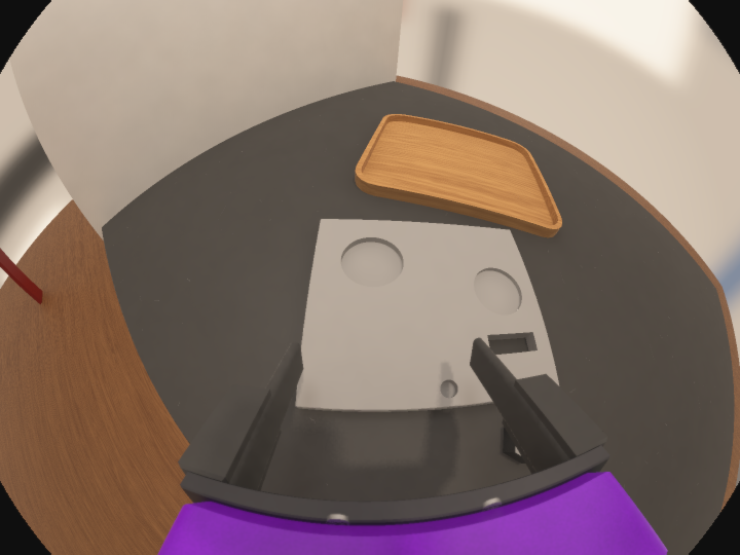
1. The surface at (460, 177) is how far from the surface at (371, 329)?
9.2 in
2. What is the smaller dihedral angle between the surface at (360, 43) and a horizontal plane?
90 deg
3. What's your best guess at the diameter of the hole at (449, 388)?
0.5 in
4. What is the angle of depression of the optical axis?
55 deg
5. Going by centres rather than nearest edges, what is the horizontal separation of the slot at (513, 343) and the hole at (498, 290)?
1.8 in
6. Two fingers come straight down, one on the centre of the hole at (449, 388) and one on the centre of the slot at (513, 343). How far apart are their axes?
2.5 in
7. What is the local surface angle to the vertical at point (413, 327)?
90 deg
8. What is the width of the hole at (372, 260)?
2.0 in
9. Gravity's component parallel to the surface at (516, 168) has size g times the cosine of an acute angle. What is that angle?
90 deg
